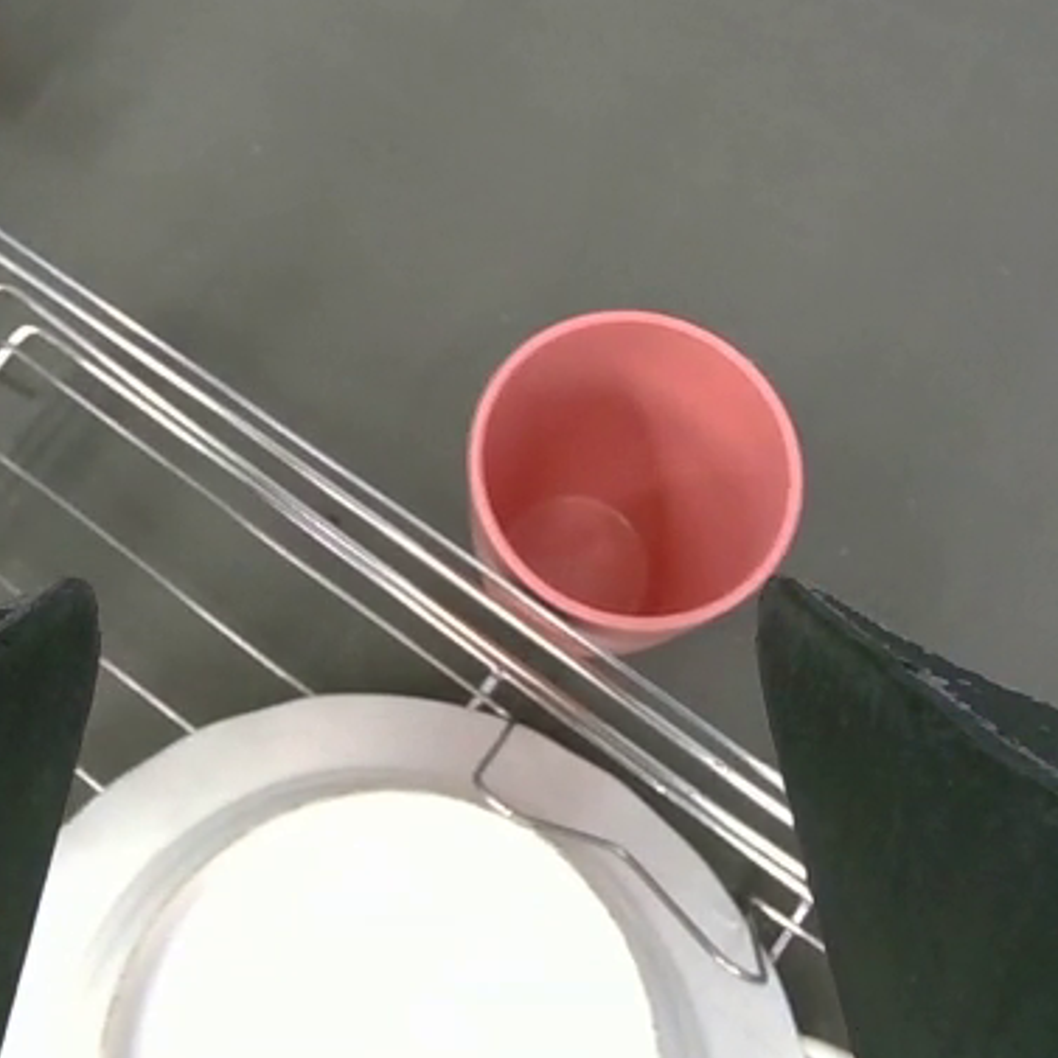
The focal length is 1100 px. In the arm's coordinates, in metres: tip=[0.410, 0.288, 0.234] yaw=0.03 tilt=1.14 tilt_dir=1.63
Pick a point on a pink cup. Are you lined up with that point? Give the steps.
Pink cup: pixel (632, 450)
Spot straight below the gripper: (472, 690)
Error right in the image ≈ 0.049 m
Error up in the image ≈ 0.068 m
Image right, in the arm's axes = (cos(yaw), sin(yaw)) = (cos(0.03), sin(0.03)) = (1.000, 0.030)
Image up, in the arm's axes = (-sin(yaw), cos(yaw)) = (-0.030, 1.000)
Move = error right × image right + error up × image up = 0.049 × (1.000, 0.030) + 0.068 × (-0.030, 1.000) = (0.047, 0.069) m
Goal = tip + move = (0.410, 0.288) + (0.047, 0.069) = (0.457, 0.357) m
Distance to move = √(0.047² + 0.069²) = 0.083 m
Lined up (within 0.02 m)? 0.083 ≥ 0.02, so no
